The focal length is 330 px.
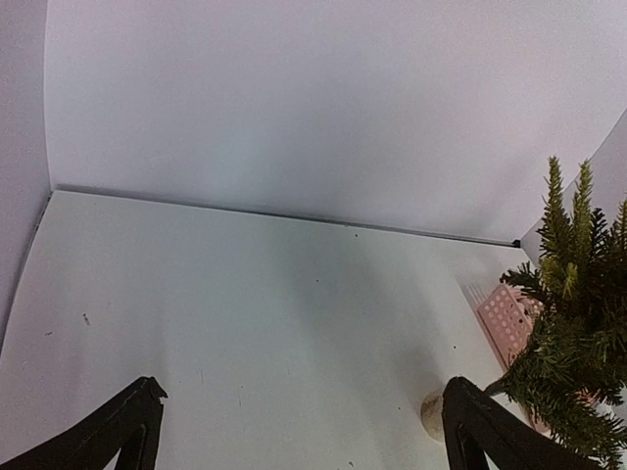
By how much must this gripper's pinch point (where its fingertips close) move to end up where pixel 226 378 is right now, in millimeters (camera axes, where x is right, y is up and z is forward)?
(-80, -101, 222)

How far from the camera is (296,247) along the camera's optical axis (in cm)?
49.3

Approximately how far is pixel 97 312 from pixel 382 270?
417 millimetres

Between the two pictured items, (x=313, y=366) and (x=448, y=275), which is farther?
(x=448, y=275)

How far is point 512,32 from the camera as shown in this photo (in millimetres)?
382

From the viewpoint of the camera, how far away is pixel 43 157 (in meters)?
0.344

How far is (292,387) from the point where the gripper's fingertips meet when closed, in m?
0.269

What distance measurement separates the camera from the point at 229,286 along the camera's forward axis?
15.69 inches

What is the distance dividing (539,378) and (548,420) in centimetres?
4.3

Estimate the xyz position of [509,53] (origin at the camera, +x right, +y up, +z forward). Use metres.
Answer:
(0.325, 0.278, 0.408)

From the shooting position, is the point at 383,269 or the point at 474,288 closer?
the point at 383,269

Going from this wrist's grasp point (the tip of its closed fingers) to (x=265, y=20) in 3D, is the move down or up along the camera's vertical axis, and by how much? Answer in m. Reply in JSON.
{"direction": "up", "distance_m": 0.287}

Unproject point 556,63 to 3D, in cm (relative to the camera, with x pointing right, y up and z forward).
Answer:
(45.7, 30.1, 43.1)

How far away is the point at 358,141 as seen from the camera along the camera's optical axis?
481 millimetres

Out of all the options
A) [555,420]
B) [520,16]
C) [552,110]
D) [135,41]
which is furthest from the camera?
[552,110]

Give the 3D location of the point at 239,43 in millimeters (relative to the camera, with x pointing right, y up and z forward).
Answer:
(-74, 211, 335)

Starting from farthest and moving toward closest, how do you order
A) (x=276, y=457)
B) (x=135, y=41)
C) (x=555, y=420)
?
(x=135, y=41) > (x=276, y=457) > (x=555, y=420)

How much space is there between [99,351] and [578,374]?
444mm

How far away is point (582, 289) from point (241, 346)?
34.0 cm

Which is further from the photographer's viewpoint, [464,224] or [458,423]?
[464,224]

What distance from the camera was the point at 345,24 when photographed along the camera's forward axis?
1.134 ft

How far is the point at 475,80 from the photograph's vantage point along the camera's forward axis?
438mm

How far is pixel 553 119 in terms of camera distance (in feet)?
1.753

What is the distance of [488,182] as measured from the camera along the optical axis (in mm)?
631

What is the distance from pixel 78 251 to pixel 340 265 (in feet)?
1.200

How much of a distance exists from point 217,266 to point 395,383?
27.1 cm

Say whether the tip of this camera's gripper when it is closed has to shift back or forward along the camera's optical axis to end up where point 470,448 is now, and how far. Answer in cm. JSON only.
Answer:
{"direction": "back", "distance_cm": 1.7}
